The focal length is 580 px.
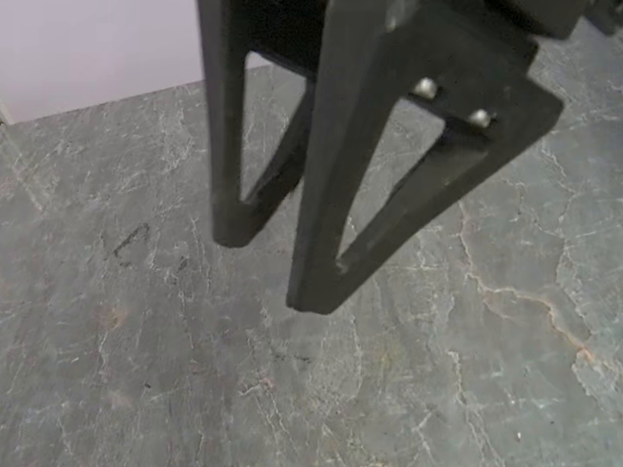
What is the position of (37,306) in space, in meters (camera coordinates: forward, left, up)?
(0.471, 0.241, -0.059)

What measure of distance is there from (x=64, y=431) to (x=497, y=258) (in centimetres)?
31.5

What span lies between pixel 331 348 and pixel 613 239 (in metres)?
0.181

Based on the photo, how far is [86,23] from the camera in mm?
677

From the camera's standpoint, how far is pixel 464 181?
0.172 m

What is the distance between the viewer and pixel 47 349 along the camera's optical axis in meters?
0.435

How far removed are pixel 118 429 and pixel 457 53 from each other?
0.325m

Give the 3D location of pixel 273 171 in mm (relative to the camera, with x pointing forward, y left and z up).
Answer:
(206, 15, 19)

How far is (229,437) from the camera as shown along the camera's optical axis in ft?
1.164

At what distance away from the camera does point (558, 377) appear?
34.8 cm

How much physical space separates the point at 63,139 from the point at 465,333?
49.1 centimetres

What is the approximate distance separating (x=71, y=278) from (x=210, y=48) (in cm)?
36.6

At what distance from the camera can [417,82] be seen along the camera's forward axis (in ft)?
0.465

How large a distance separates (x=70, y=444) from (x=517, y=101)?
34.4 cm

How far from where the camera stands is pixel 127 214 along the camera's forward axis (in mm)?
529

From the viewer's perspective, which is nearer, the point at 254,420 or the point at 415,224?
the point at 415,224

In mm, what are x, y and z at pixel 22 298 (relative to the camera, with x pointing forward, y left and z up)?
(482, 261, -53)

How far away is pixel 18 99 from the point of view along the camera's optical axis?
2.443ft

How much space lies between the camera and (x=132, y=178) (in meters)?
0.566
